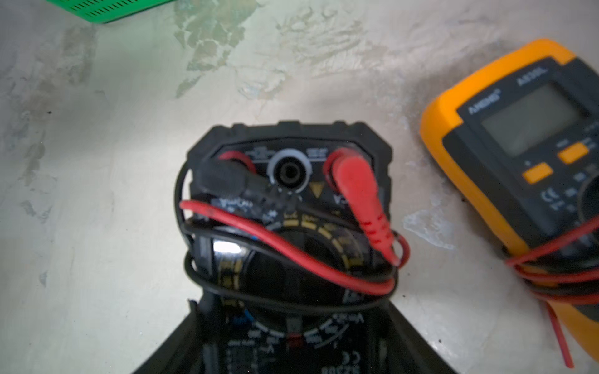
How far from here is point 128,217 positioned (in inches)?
8.83

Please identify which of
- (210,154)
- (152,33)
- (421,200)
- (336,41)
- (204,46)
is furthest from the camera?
(152,33)

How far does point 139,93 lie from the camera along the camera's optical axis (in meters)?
0.24

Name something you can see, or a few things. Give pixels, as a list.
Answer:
- basket [107, 9]

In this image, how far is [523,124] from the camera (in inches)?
3.91

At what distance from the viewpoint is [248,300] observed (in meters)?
0.07

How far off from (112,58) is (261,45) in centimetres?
20.5

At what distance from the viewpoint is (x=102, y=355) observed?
216 millimetres

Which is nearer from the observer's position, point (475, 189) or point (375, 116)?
point (475, 189)

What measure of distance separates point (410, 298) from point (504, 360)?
5.5 cm

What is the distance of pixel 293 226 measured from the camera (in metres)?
0.07

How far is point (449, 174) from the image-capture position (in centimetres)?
12.1

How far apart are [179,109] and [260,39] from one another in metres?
0.10

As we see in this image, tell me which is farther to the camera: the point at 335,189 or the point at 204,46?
the point at 204,46

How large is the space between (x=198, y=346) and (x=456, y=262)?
0.15 m

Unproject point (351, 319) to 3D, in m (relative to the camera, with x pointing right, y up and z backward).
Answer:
(0.019, -0.042, -0.071)

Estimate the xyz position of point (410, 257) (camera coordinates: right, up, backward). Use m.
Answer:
(0.078, -0.045, -0.142)

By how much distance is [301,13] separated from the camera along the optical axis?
0.18 meters
